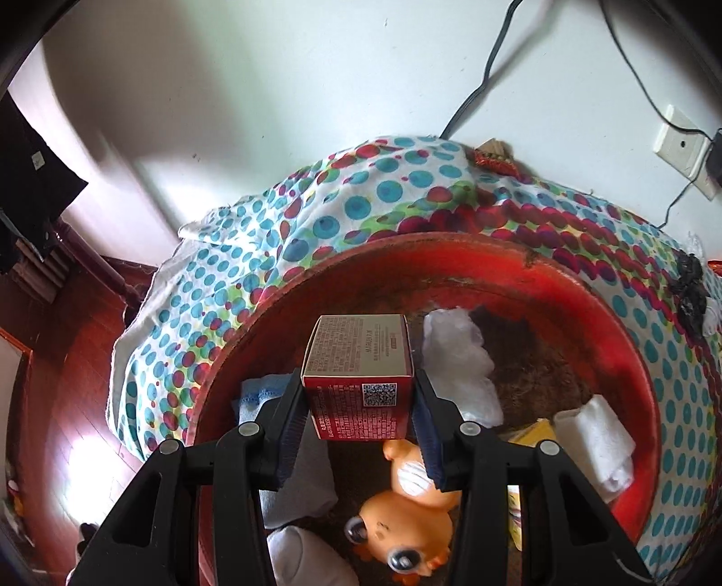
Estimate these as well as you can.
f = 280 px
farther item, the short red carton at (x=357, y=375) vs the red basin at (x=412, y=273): the red basin
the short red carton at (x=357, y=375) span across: 4.2 cm
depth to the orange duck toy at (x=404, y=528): 9.6 cm
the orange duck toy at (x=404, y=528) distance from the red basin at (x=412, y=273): 16.9 cm
